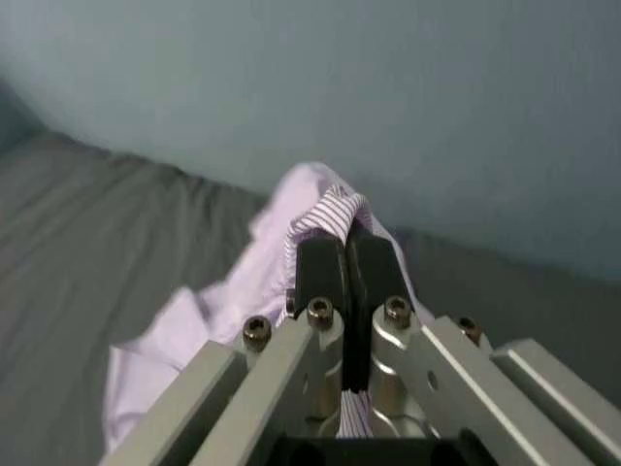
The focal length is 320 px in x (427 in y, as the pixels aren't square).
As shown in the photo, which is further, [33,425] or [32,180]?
[32,180]

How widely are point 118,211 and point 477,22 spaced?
2.109 feet

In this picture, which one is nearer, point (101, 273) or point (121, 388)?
point (121, 388)

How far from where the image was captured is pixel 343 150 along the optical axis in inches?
17.77

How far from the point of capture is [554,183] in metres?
0.327

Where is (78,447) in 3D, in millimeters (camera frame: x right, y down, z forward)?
(-267, 188, 369)

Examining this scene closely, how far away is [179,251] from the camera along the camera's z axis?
1.703 ft

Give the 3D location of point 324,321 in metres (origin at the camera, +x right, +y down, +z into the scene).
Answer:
(0.005, 0.019, 0.091)

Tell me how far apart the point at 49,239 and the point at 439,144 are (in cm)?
71.4

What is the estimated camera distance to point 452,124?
35.2cm

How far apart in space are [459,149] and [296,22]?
22.4 cm

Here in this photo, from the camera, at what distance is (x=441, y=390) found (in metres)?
0.073

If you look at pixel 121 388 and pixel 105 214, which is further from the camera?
pixel 105 214

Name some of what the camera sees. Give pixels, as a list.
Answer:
- shirt (330, 208)

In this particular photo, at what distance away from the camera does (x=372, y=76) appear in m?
0.372

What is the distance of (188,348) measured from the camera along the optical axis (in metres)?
0.366

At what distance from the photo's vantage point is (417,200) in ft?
1.400

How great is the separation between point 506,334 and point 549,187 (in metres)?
0.125
